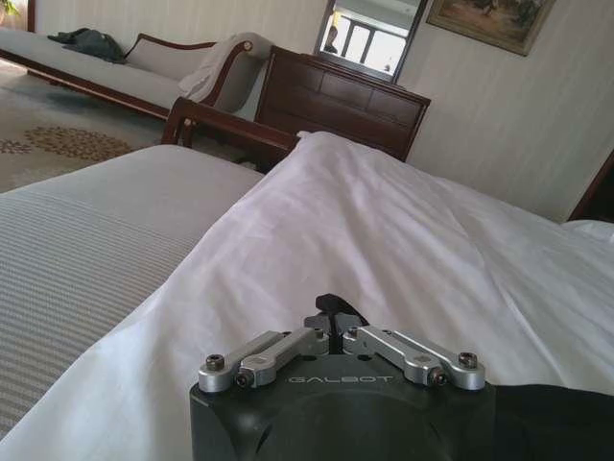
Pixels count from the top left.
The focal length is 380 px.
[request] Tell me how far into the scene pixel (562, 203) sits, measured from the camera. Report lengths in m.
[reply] Its depth is about 3.185 meters.
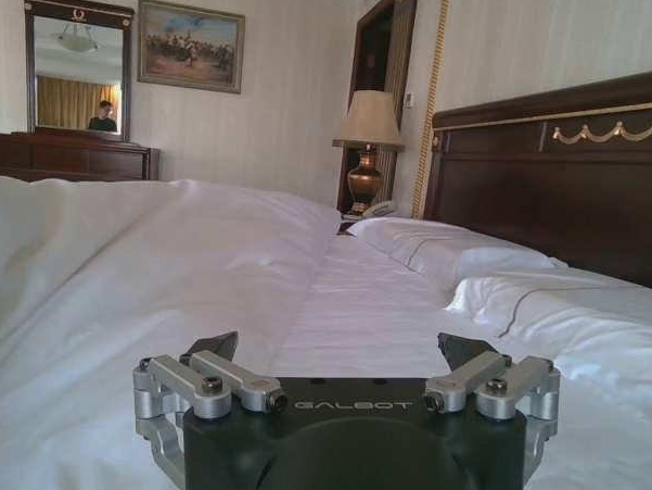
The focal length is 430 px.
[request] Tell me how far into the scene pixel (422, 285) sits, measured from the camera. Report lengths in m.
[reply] Its depth is about 1.229 meters.
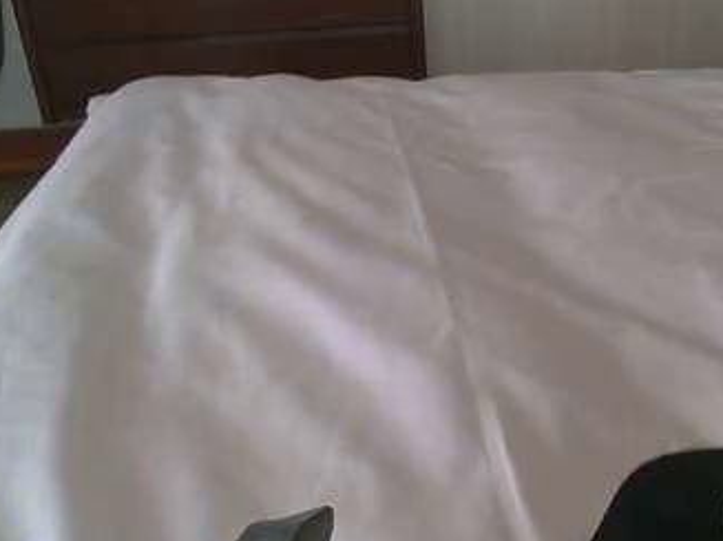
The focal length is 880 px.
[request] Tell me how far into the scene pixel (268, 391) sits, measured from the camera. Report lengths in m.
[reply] Its depth is about 0.507 meters.
